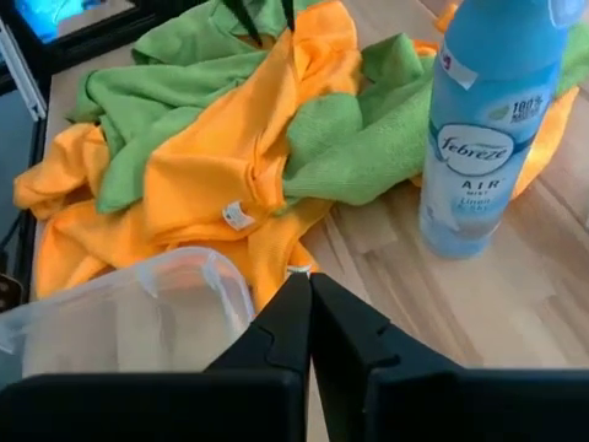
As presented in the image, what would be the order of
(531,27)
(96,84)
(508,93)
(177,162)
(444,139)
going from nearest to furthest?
(531,27)
(508,93)
(444,139)
(177,162)
(96,84)

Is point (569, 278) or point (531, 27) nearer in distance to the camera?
point (531, 27)

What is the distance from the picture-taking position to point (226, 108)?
439mm

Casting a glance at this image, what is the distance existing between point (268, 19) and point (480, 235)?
37.2cm

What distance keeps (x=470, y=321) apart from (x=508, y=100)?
0.173m

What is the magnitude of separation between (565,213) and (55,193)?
1.605 ft

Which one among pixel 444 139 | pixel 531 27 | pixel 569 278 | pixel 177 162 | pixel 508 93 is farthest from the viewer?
pixel 177 162

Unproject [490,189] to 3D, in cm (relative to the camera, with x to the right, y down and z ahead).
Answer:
(11.9, -1.9, 24.9)

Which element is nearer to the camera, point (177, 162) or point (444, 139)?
point (444, 139)

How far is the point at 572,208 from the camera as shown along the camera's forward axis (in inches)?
13.10

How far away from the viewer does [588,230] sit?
1.049 ft

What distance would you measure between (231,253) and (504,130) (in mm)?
235

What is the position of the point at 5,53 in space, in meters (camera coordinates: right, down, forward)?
(-0.420, -0.243, 0.551)

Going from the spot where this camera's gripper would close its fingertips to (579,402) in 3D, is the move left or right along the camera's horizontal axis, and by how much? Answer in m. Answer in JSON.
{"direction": "right", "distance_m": 0.020}

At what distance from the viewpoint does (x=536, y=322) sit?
0.292 m

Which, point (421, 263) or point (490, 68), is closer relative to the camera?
point (490, 68)

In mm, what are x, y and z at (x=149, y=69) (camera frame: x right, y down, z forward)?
(-189, -196, 504)

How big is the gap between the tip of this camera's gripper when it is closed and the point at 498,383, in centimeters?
7.5

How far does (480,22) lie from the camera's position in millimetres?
177

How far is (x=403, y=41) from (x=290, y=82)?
0.118m

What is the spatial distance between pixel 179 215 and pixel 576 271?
321 mm

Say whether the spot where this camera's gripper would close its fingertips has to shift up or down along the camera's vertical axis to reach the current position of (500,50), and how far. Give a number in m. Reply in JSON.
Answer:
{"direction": "up", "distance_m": 0.093}

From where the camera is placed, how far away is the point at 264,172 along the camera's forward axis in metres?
0.353

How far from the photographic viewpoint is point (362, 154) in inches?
13.31

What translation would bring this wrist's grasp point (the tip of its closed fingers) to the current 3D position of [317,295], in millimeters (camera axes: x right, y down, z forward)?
(0, -2, -20)

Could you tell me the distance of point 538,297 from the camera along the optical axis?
300 millimetres

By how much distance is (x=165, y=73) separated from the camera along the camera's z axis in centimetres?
50.0
